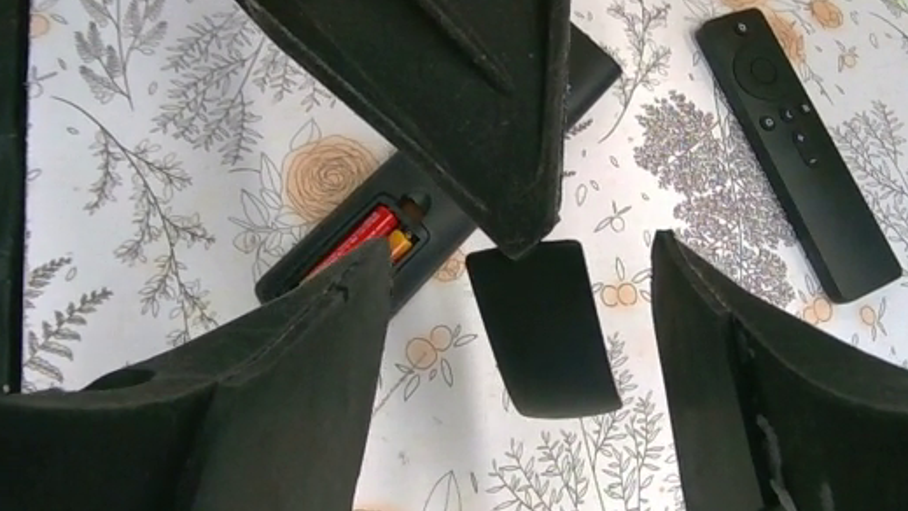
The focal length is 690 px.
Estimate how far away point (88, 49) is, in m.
0.283
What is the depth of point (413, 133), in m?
0.135
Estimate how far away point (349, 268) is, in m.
0.121
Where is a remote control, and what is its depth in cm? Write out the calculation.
Location: (847, 249)
Edges: (727, 16), (869, 291)
Size in pixels = √((869 − 727)² + (291 − 16)²) = 309 px
True size ≈ 14.7 cm
Depth = focal length × true size / size in pixels = 690 × 14.7 / 309 = 32.8 cm
